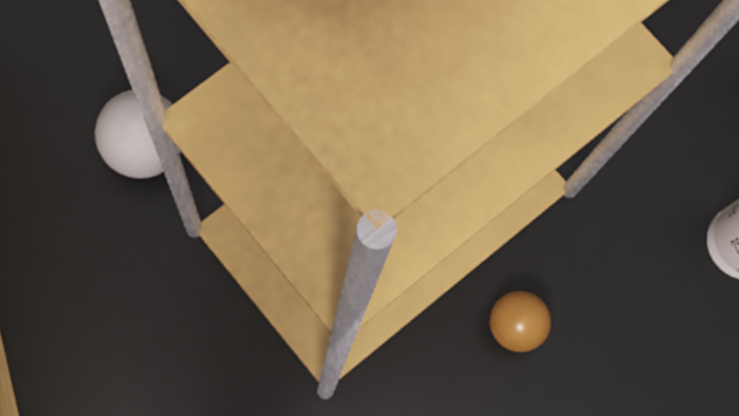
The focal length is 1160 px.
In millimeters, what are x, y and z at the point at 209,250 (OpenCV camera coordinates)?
(-123, 32, 892)

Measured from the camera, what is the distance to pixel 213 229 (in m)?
0.890

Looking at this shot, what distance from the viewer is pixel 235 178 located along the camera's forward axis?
2.066 feet

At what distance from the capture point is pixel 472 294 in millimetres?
897

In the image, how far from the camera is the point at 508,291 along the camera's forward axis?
900mm

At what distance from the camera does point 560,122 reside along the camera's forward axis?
2.133 ft

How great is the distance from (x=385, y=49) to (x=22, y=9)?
63.5cm

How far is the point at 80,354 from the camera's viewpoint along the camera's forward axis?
866mm

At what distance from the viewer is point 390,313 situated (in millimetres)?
883

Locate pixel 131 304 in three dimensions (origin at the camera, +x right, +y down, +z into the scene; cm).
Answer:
(-18.1, 7.3, 87.8)

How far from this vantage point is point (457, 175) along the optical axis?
0.639 meters

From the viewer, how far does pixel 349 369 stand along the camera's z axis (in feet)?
2.855

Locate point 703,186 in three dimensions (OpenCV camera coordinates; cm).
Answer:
(26.5, -1.7, 93.1)
